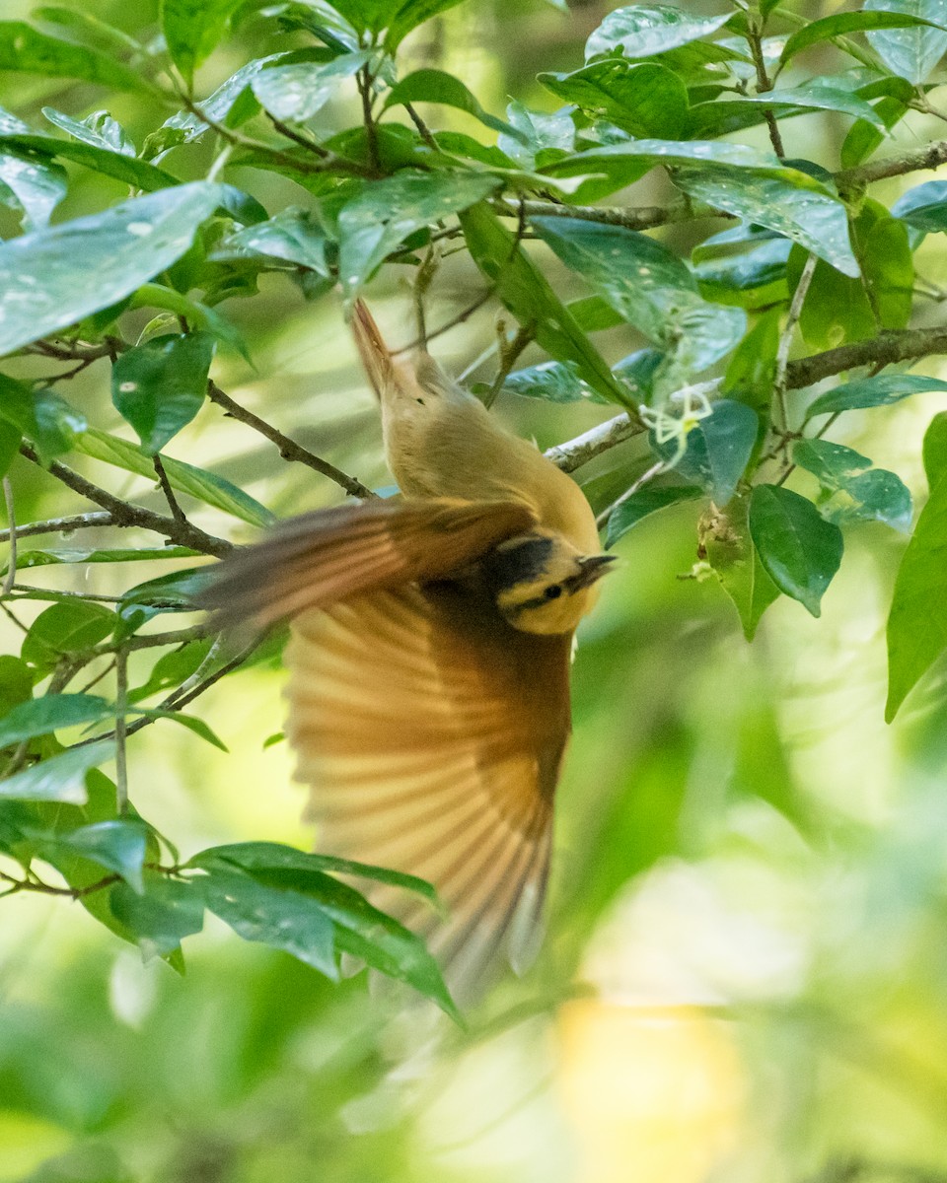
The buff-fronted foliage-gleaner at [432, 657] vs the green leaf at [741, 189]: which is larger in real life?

The buff-fronted foliage-gleaner is bigger in reality.

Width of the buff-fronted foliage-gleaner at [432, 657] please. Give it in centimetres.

It's about 10.5 centimeters across.

